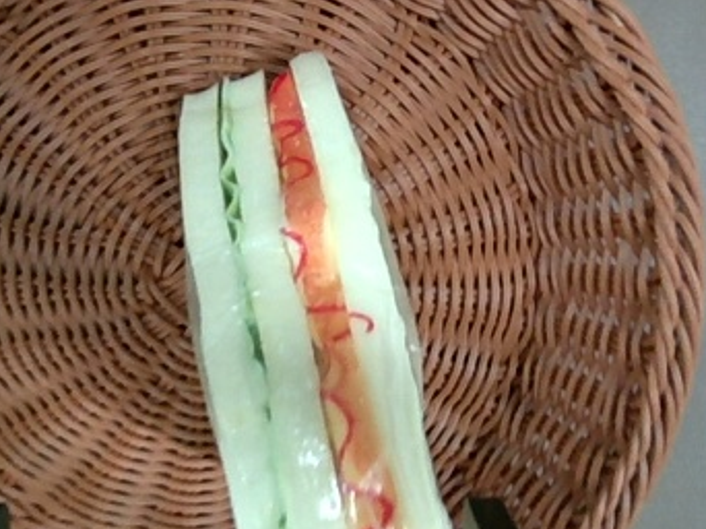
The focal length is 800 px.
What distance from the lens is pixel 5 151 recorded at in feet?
0.83

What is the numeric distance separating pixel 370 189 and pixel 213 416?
0.232 feet

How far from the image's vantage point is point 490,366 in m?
0.28

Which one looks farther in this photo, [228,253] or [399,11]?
[399,11]

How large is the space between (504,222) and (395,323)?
92 millimetres

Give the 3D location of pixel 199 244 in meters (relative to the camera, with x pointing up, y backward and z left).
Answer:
(0.006, -0.214, 0.041)

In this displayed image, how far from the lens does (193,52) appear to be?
0.25 metres

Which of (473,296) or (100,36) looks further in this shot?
(473,296)

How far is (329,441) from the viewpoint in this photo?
0.18m

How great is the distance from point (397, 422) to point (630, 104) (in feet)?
0.37

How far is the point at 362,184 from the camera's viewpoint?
0.21 meters

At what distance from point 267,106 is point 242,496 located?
10.6 cm

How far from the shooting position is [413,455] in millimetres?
183

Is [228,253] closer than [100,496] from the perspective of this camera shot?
Yes

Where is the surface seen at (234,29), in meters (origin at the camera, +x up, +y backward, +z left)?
(0.074, -0.249, 0.038)

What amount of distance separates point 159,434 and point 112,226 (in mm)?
75

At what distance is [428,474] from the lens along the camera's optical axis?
0.601 ft

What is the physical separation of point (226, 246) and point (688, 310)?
13.7cm

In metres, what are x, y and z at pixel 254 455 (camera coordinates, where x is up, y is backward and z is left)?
(-0.044, -0.188, 0.023)

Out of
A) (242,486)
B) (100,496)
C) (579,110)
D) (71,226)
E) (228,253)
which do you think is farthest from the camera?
(100,496)

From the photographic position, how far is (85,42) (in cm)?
24.7

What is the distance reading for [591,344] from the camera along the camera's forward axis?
265 mm

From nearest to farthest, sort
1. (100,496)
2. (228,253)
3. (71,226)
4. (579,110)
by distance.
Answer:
(228,253)
(579,110)
(71,226)
(100,496)
